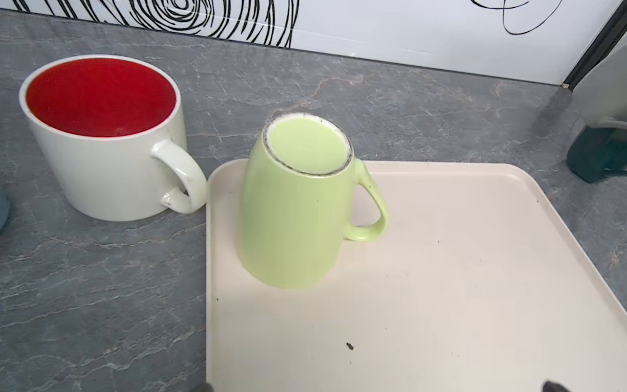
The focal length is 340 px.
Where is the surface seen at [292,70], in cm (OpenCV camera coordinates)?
(-2.3, -15.5, 47.0)

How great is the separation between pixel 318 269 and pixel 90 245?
16.0 centimetres

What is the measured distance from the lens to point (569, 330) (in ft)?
0.931

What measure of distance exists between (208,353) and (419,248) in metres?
0.192

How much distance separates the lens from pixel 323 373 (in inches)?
9.42

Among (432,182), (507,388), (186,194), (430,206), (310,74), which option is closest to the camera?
(507,388)

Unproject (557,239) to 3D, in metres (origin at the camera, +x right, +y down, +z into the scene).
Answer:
(0.285, 0.048, 0.355)

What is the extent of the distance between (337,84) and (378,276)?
275 millimetres

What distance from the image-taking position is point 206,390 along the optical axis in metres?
0.097

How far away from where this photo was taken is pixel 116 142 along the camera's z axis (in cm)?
23.4

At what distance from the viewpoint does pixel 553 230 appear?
1.193 feet

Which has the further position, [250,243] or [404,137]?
[404,137]

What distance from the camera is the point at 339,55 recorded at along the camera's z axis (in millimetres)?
566

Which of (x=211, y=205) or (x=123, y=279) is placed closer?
(x=123, y=279)

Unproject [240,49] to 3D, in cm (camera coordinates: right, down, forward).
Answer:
(-8.8, -17.9, 47.8)

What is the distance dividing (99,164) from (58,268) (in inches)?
2.97

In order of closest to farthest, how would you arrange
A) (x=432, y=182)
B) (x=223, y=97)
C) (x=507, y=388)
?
(x=507, y=388)
(x=432, y=182)
(x=223, y=97)

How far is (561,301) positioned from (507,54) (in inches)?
19.36

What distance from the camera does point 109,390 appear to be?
223mm

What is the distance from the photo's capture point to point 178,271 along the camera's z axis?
0.899ft

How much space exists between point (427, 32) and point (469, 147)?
23.1 cm

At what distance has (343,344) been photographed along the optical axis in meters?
0.253

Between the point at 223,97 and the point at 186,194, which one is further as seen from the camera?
the point at 223,97
